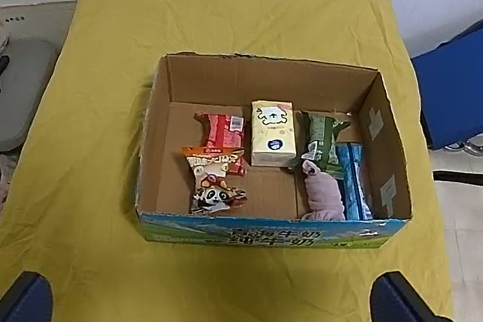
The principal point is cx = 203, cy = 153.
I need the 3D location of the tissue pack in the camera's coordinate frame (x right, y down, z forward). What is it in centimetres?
[8.8, -3.4, 53.9]
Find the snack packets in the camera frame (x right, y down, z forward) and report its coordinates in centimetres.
[1.1, 1.7, 48.8]
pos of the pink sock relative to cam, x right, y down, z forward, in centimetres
[14.5, 4.7, 49.2]
